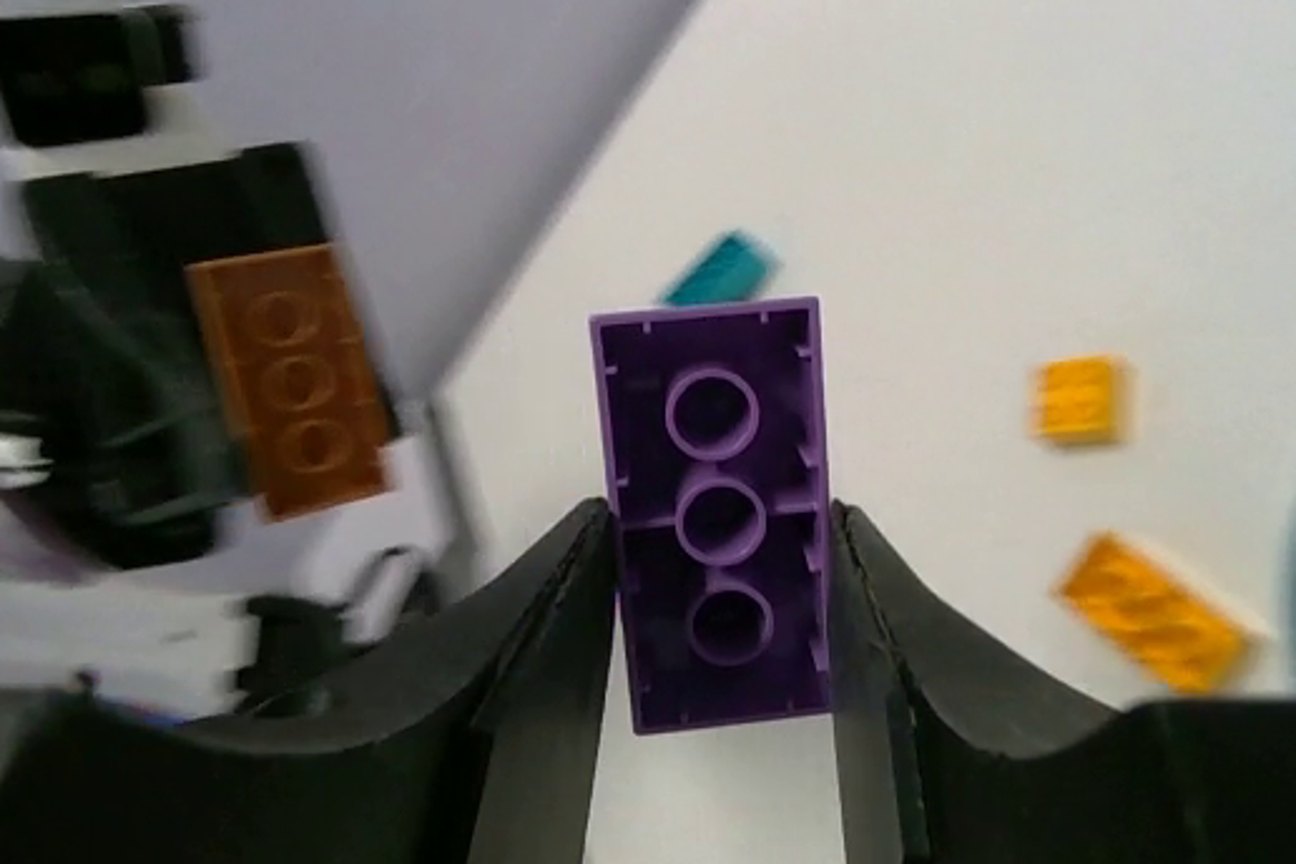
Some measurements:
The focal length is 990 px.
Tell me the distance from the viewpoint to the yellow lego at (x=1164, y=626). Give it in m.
The yellow lego at (x=1164, y=626) sits about 0.342 meters away.
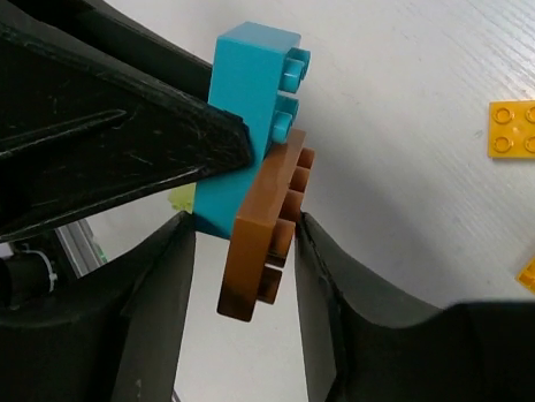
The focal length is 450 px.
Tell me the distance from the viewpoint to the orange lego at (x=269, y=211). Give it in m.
The orange lego at (x=269, y=211) sits about 0.115 meters away.
